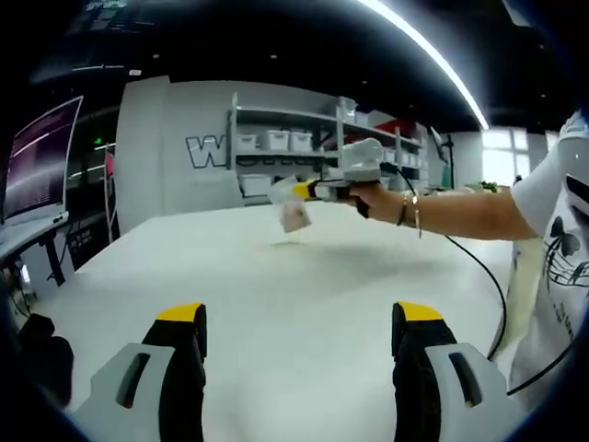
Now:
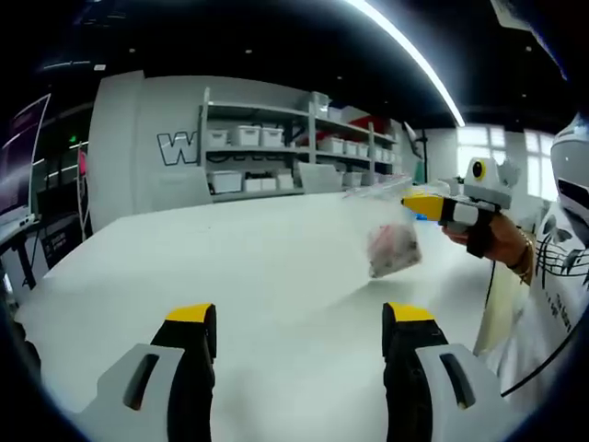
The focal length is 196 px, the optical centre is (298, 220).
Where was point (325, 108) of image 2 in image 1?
[352, 112]
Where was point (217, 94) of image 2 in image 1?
[245, 99]
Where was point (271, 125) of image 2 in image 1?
[300, 130]
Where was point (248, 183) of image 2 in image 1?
[278, 187]
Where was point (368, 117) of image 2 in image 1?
[394, 121]
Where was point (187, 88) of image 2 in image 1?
[214, 93]
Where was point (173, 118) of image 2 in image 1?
[201, 122]
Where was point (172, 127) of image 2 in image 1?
[201, 131]
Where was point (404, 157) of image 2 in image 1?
[430, 161]
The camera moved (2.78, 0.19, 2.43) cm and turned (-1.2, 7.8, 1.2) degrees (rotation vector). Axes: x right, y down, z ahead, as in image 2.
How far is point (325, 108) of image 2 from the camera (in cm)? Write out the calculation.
In image 1: (352, 112)
Lens distortion: too large to triangulate
Estimated depth ≈ 317.6 cm
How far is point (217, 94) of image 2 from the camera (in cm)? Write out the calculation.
In image 1: (245, 99)
Lens distortion: too large to triangulate
Estimated depth ≈ 260.4 cm
